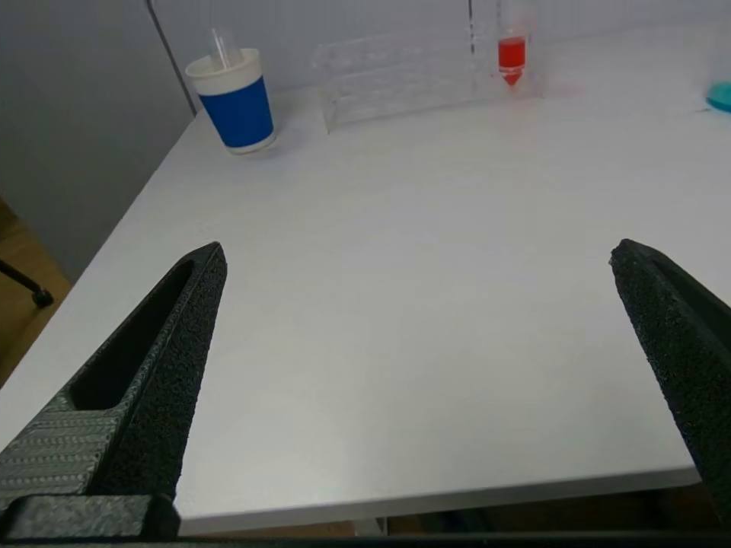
From the camera, how far is the surface at (x=490, y=126), in millimetres? A rough figure will do. Number only.
492
From the camera's viewpoint, is the surface at (x=299, y=268) closer in than the surface at (x=495, y=133)? Return a boolean.
true
Please report the distance between the lens and the surface at (x=285, y=225). In millimetres, please. A rough figure will do. Number only.
426
Give the depth of the surface at (x=78, y=255) relative to the camera. In millimetres, please. A rough figure will do. Number only.
1036
How far is the surface at (x=490, y=126) away from the surface at (x=285, y=304), in millimetres? A rough figure will do. Number only.
290
How far away from the viewer does the surface at (x=675, y=102) sit, in millimetres? A rough figure will do. Number only.
456
